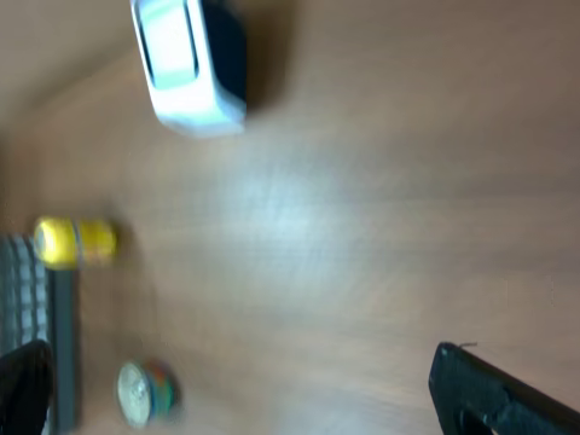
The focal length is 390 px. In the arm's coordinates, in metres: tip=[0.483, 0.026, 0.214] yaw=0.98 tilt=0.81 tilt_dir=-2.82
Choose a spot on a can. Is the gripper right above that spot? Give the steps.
Can: at (145, 392)
Where the gripper would land: (451, 276)
Offset right in the picture ≈ -0.312 m
Offset up in the picture ≈ -0.158 m
Picture right, in the arm's axes = (cos(yaw), sin(yaw)) = (cos(0.98), sin(0.98)) = (0.557, 0.830)
Picture up, in the arm's axes = (-sin(yaw), cos(yaw)) = (-0.830, 0.557)
Move = offset right × picture right + offset up × picture up = -0.312 × (0.557, 0.830) + (-0.158) × (-0.830, 0.557) = (-0.043, -0.347) m
New position = tip + move = (0.483, 0.026) + (-0.043, -0.347) = (0.440, -0.321) m
Distance to move = √((-0.043)² + (-0.347)²) = 0.350 m
Lined up (within 0.02 m)? 0.350 ≥ 0.02, so no
